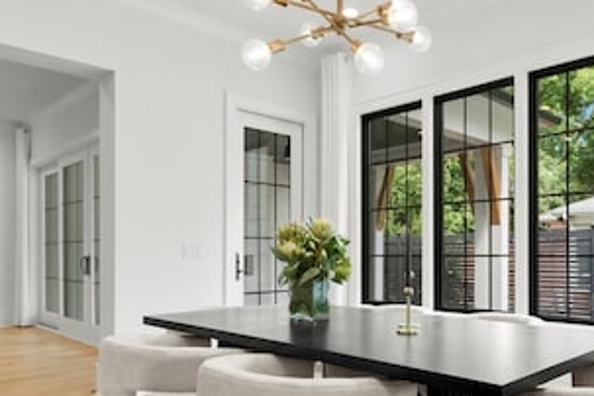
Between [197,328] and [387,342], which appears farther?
[197,328]

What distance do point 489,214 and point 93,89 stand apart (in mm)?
4358

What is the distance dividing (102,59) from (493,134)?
9.42ft

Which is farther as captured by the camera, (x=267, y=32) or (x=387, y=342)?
(x=267, y=32)

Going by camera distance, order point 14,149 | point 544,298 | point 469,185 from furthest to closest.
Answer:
point 14,149 > point 469,185 > point 544,298

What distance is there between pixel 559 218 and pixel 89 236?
5.15m

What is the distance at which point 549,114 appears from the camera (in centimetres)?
366

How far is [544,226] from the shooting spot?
361cm

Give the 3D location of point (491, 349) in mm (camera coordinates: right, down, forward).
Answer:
(609, 476, 1615)

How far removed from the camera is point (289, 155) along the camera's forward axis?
538 centimetres

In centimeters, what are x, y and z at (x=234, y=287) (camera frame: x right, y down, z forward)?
(-51, 79, 485)

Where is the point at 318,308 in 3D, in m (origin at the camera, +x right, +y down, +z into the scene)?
(0.11, 0.49, 2.39)

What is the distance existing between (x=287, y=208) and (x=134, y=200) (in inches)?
58.3

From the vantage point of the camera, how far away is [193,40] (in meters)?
4.78

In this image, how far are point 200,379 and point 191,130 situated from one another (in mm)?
3347

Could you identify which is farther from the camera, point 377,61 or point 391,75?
point 391,75

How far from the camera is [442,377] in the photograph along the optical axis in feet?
4.30

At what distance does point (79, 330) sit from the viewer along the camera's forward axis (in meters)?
6.71

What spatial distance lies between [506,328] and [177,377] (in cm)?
125

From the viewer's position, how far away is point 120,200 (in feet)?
14.1

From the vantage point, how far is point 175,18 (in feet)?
15.3

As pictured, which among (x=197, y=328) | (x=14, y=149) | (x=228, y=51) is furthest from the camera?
(x=14, y=149)

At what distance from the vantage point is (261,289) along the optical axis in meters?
5.12
